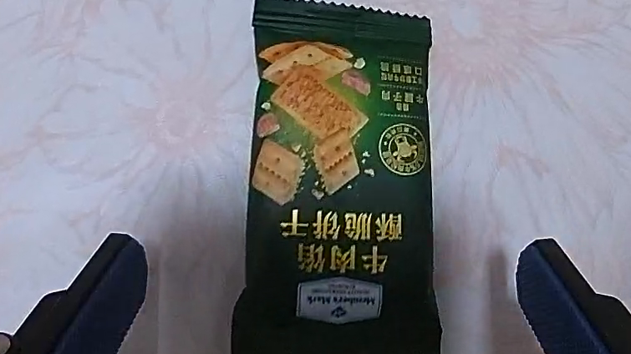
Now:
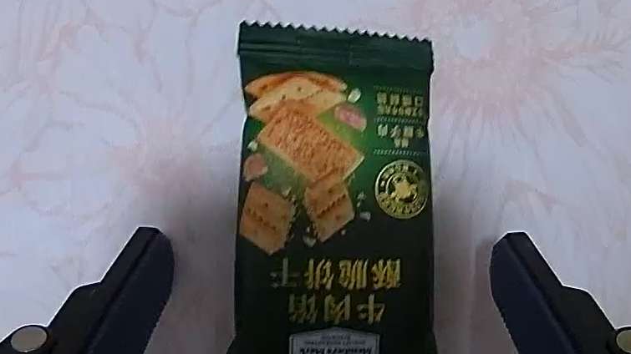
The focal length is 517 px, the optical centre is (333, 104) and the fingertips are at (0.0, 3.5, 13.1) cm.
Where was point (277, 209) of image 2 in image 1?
[288, 163]
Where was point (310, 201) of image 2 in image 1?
[319, 157]
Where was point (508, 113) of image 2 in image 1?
[499, 85]
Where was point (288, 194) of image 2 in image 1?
[299, 150]
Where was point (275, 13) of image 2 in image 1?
out of view
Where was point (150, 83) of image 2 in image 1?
[169, 50]
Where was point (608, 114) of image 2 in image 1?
[594, 91]
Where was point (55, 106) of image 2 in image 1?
[78, 70]
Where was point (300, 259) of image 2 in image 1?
[309, 210]
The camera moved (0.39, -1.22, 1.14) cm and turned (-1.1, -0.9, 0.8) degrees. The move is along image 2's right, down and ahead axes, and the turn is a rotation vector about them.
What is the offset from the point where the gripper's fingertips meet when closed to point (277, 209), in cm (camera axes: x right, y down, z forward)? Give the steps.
In image 1: (288, 163)
Lens distortion: small
With the camera's turn undone = (288, 163) rotated by (1.1, 0.9, -0.8) degrees = (297, 153)
Disparity in y = 153 - 209 = -56 px
Pixels from centre = 153 - 104 = 49 px
Depth = (focal length × move down - pixels from centre × move ahead) / disparity = (517 × (-1.22) - 49 × 1.14) / (-56) = (-630.74 - 55.86) / (-56) = -686.6 / (-56) = 12.3 cm
Right of the camera = (x - centre x) × depth / focal length = (277 - 333) × 12.3 / 517 = -1.3 cm
Down from the camera = (y - centre y) × depth / focal length = (209 - 104) × 12.3 / 517 = 2.5 cm
Offset = (right, down, depth) - fingertips = (-1.3, 2.5, 12.3) - (0.0, 3.5, 13.1) = (-1.3, -1.0, -0.8) cm
Between the fingers? maybe
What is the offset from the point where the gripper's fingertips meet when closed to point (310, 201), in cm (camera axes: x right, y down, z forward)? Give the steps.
In image 1: (319, 157)
Lens distortion: small
With the camera's turn undone = (319, 157) rotated by (1.1, 0.9, -0.8) degrees = (328, 147)
Disparity in y = 147 - 201 = -54 px
Pixels from centre = 147 - 104 = 43 px
Depth = (focal length × move down - pixels from centre × move ahead) / disparity = (517 × (-1.22) - 43 × 1.14) / (-54) = (-630.74 - 49.02) / (-54) = -679.76 / (-54) = 12.6 cm
Right of the camera = (x - centre x) × depth / focal length = (310 - 333) × 12.6 / 517 = -0.6 cm
Down from the camera = (y - centre y) × depth / focal length = (201 - 104) × 12.6 / 517 = 2.4 cm
Offset = (right, down, depth) - fingertips = (-0.6, 2.4, 12.6) - (0.0, 3.5, 13.1) = (-0.6, -1.1, -0.5) cm
Between the fingers? maybe
